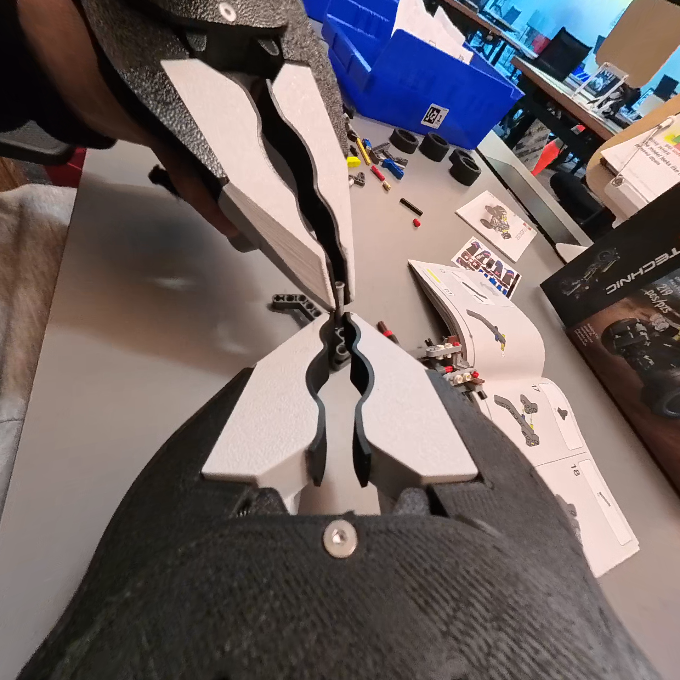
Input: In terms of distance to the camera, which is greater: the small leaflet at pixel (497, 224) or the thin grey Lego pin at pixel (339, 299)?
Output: The small leaflet.
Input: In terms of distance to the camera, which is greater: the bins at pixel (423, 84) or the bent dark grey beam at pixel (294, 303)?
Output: The bins.
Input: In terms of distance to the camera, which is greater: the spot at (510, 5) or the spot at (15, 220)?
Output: The spot at (510, 5).
